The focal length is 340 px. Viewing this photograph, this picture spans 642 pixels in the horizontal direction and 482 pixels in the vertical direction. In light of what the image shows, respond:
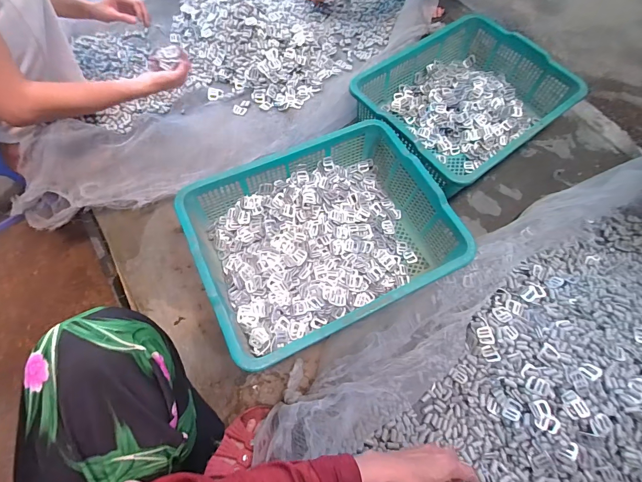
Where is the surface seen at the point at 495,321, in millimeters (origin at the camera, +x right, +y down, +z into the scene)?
(330, 152, 644)

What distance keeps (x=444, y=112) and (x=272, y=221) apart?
1.760ft

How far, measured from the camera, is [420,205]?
726 millimetres

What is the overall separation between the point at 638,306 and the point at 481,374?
0.357m

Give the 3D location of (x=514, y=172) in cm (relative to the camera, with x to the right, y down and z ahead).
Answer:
(48.3, -17.1, 84.9)

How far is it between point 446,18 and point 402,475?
126.3cm

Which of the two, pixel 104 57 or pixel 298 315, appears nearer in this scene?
pixel 298 315

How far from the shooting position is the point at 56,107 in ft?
2.054

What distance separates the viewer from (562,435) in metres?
0.541

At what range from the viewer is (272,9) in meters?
0.985

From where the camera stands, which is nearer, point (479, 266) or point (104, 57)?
point (479, 266)

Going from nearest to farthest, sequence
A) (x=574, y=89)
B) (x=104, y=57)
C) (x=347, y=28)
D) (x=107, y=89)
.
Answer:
(x=107, y=89), (x=574, y=89), (x=104, y=57), (x=347, y=28)

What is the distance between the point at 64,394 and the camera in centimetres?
27.5

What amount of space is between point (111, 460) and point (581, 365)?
69.0 centimetres

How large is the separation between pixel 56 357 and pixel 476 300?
0.658m

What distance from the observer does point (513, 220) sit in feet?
2.539

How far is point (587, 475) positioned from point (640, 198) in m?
0.571

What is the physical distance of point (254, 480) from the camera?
34.5 cm

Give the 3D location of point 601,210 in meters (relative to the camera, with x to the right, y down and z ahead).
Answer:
(0.618, -0.067, 0.748)

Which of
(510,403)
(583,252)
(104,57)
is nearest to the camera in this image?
(510,403)

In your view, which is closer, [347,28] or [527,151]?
[527,151]

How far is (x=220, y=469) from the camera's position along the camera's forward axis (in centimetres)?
53.1

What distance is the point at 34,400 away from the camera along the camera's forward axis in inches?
10.82
